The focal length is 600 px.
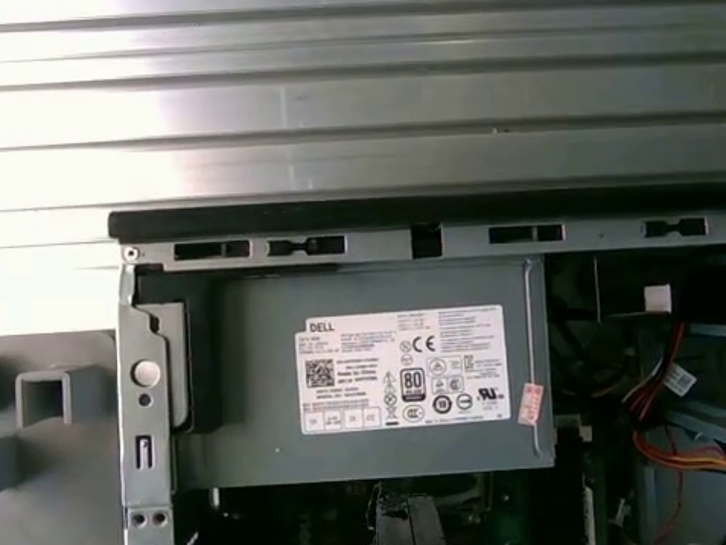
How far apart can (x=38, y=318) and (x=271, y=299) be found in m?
0.232

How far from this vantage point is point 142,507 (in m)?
0.204

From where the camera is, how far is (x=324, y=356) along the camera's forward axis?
222 millimetres

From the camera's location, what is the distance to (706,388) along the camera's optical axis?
1.192ft

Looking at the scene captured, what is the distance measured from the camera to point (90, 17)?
0.389m

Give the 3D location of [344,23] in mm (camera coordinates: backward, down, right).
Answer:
(-389, -160, -12)

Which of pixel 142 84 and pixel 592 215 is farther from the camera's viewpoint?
pixel 142 84

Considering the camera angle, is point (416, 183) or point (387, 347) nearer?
point (387, 347)

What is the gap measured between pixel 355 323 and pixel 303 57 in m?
0.231

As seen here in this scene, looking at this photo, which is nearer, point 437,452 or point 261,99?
point 437,452

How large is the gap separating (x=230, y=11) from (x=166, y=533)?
1.042 ft

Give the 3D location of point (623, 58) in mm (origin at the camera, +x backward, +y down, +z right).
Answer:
(-389, -139, 170)

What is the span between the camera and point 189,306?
211mm

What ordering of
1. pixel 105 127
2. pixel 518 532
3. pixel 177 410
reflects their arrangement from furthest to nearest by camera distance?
pixel 105 127 → pixel 518 532 → pixel 177 410

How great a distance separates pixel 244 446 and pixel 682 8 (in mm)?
387

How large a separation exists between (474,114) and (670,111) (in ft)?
0.422

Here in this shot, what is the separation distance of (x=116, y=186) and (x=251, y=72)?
113 mm

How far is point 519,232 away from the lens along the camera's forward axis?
21.7cm

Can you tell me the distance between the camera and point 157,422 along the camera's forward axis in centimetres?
20.6

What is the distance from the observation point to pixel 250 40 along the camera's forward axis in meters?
0.388

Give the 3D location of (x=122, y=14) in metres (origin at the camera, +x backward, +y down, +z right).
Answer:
(-0.389, -0.166, -0.154)

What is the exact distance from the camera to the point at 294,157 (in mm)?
385

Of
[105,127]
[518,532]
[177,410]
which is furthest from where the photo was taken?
[105,127]
